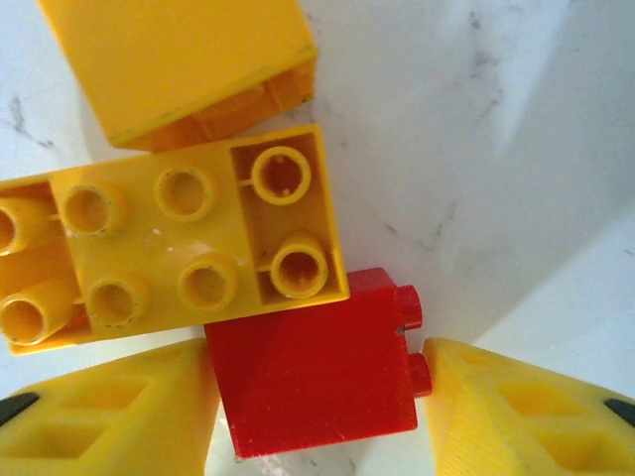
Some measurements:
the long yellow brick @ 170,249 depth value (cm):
6.7
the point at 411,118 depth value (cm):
8.4
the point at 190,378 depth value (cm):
7.5
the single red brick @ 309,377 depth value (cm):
7.9
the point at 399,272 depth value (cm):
8.9
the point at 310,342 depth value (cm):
7.8
